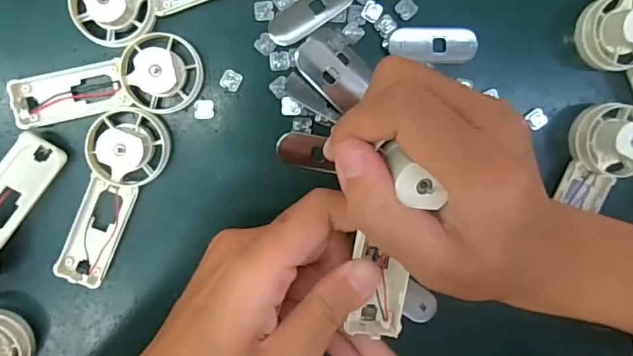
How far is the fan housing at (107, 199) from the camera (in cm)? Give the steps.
Endpoints: (139, 109), (86, 288)
Physical size ≈ 9.5 cm
Apparent size = √((139 - 86)² + (288 - 109)²) = 187 px
Focal length ≈ 500 px
Depth = focal length × physical size / apparent size = 500 × 9.5 / 187 = 25.4 cm
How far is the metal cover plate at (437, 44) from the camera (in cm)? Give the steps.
Endpoints: (384, 46), (478, 46)
Physical size ≈ 5.0 cm
Apparent size = 478 - 384 = 94 px
Depth = focal length × physical size / apparent size = 500 × 5.0 / 94 = 26.6 cm
